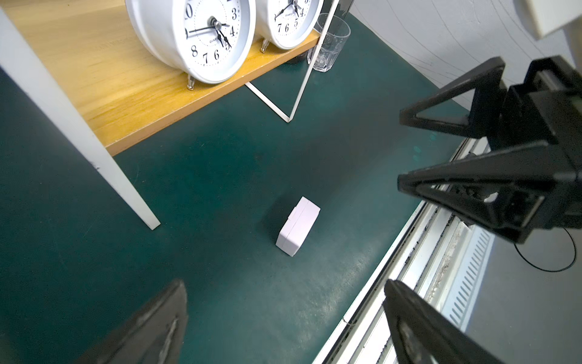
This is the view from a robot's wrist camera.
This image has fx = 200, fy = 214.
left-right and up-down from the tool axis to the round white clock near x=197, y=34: left 6.6 centimetres, up 10.8 centimetres
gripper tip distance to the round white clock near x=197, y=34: 17.0 centimetres
